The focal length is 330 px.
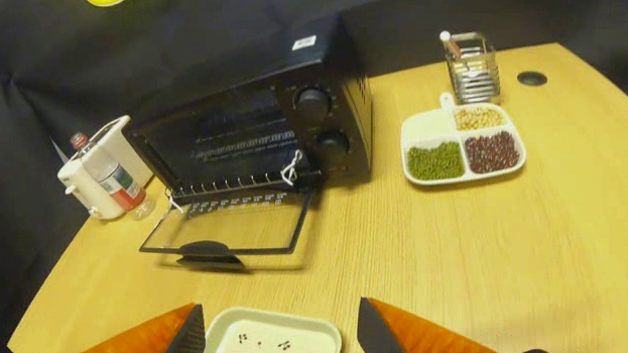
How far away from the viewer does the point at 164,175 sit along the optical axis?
1.574 feet

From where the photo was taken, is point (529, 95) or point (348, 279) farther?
point (529, 95)

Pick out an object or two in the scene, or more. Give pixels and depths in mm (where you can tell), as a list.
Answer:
- white toaster (93, 170): 515 mm
- cream square plate (302, 337): 266 mm
- wire holder (471, 67)
- wooden table (531, 258): 242 mm
- black electric oven (271, 125)

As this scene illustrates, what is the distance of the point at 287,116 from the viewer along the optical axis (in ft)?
1.20

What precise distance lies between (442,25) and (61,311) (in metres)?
0.95

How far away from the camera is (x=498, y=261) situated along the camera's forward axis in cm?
25.7

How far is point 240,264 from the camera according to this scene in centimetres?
36.0

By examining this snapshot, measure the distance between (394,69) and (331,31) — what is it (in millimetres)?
273

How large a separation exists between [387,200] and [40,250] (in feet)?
4.31

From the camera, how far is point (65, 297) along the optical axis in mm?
439

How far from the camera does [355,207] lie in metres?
0.39

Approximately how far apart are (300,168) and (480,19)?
0.50 m

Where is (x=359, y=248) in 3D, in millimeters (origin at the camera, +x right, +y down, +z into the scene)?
(50, 88, 341)

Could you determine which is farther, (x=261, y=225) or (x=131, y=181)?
(x=131, y=181)

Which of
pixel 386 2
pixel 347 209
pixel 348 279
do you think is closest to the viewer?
pixel 348 279

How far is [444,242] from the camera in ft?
0.99

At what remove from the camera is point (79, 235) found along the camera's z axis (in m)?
0.63

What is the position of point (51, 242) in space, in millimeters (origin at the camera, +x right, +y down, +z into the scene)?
(-1056, 317, 979)
